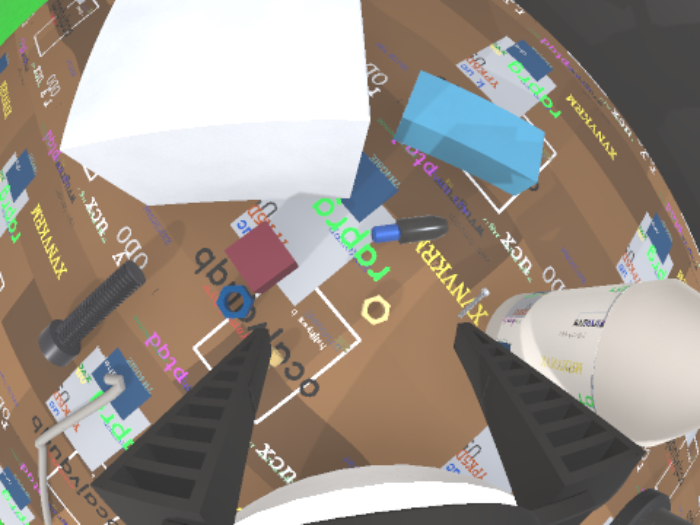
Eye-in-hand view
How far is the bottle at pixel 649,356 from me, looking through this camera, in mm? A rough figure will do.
About 69 millimeters
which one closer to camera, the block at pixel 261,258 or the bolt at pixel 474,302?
The block
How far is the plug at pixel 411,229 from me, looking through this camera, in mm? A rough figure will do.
About 165 millimeters
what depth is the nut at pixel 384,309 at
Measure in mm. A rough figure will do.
About 168 millimeters
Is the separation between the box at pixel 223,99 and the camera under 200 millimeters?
Yes
